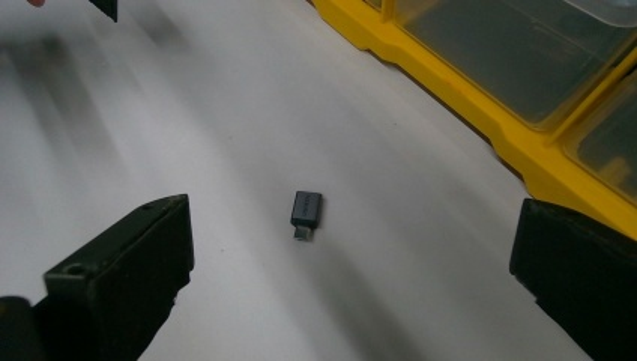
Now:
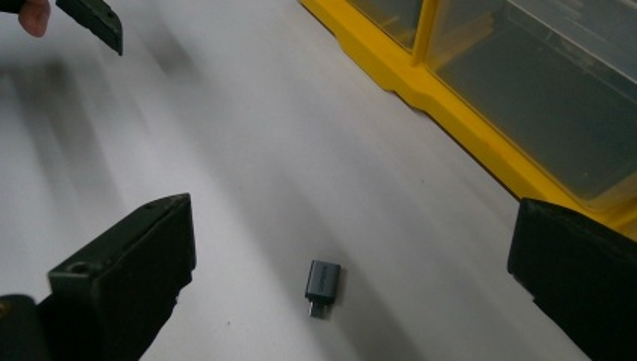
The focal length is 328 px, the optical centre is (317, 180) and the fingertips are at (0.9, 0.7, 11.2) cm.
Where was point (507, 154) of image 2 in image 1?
[464, 89]
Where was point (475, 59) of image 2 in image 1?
[439, 14]
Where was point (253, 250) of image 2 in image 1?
[242, 189]
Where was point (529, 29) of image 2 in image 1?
out of view
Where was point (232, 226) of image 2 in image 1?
[223, 171]
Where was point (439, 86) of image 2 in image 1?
[406, 38]
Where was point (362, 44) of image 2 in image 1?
[337, 6]
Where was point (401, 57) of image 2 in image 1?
[372, 16]
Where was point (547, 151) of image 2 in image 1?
[497, 81]
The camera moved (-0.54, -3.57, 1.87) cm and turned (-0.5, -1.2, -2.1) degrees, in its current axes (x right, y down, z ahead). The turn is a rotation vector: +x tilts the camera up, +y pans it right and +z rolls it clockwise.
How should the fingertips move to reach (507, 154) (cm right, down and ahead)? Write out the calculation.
Same point in image 1: (464, 89)
Lens distortion: small
Without the rotation = (464, 89) rotated by (0.5, 1.2, 2.1) degrees = (476, 91)
Parallax in y = 91 − 154 = -63 px
Pixels from centre = 91 − 180 = -89 px
Depth = (focal length × move down − pixels from centre × move ahead) ÷ parallax = (328 × (-3.57) − (-89) × 1.87) ÷ (-63) = (-1170.96 − (-166.43)) ÷ (-63) = -1004.53 ÷ (-63) = 15.9 cm
Right of the camera = (x − centre x) × depth ÷ focal length = (507 − 317) × 15.9 ÷ 328 = 9.2 cm
Down from the camera = (y − centre y) × depth ÷ focal length = (154 − 180) × 15.9 ÷ 328 = -1.3 cm
From the fingertips = (right, down, depth) − fingertips = (9.2, -1.3, 15.9) − (0.9, 0.7, 11.2) = (8.3, -2.0, 4.7) cm
Is that point where the fingertips would close? no
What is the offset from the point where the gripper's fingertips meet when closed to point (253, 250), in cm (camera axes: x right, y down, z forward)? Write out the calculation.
Same point in image 1: (242, 189)
Lens distortion: small
Without the rotation = (242, 189) rotated by (0.5, 1.2, 2.1) degrees = (249, 183)
Parallax in y = 183 − 250 = -67 px
Pixels from centre = 183 − 180 = 3 px
Depth = (focal length × move down − pixels from centre × move ahead) ÷ parallax = (328 × (-3.57) − 3 × 1.87) ÷ (-67) = (-1170.96 − 5.61) ÷ (-67) = -1176.57 ÷ (-67) = 17.6 cm
Right of the camera = (x − centre x) × depth ÷ focal length = (253 − 317) × 17.6 ÷ 328 = -3.4 cm
Down from the camera = (y − centre y) × depth ÷ focal length = (250 − 180) × 17.6 ÷ 328 = 3.8 cm
From the fingertips = (right, down, depth) − fingertips = (-3.4, 3.8, 17.6) − (0.9, 0.7, 11.2) = (-4.3, 3.1, 6.4) cm
Is that point where the fingertips would close? no
